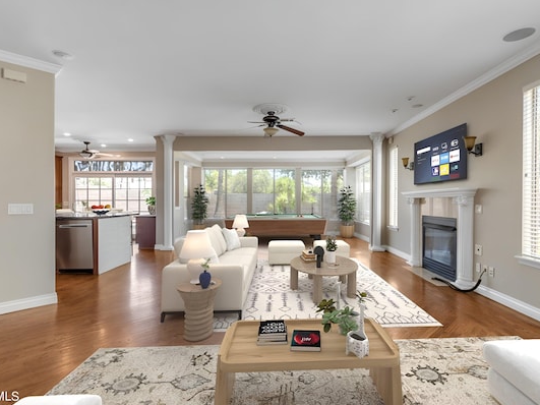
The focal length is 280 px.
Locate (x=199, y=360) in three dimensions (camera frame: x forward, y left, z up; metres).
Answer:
(2.26, 0.56, -1.26)

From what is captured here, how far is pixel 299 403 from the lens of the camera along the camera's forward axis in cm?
181

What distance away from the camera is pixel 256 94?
14.2 ft

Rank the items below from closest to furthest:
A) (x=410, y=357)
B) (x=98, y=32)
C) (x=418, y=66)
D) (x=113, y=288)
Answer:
1. (x=410, y=357)
2. (x=98, y=32)
3. (x=418, y=66)
4. (x=113, y=288)

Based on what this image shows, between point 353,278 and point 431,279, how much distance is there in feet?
5.68

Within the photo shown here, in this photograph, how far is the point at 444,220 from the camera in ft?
14.8

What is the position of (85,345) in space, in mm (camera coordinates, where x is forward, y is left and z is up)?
(2517, 1625, -1260)

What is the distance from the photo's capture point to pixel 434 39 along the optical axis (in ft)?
9.25

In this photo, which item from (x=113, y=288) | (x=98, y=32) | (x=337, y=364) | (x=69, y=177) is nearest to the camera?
(x=337, y=364)

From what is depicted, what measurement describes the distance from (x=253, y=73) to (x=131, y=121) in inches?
138

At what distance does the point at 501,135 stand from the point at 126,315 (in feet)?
16.0

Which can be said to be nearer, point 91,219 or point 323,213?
point 91,219

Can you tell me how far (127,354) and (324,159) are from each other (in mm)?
8629

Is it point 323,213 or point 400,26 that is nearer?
point 400,26

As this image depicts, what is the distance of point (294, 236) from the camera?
799 centimetres

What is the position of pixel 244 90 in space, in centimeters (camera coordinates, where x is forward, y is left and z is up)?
(416, 38, 167)

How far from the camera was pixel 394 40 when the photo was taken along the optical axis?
2.84 meters

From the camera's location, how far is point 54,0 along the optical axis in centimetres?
227

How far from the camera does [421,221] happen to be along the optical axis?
5.31m

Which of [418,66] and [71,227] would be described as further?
[71,227]

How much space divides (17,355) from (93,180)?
7.84m

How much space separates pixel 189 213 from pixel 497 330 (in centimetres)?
836

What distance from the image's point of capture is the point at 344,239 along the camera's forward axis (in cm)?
903
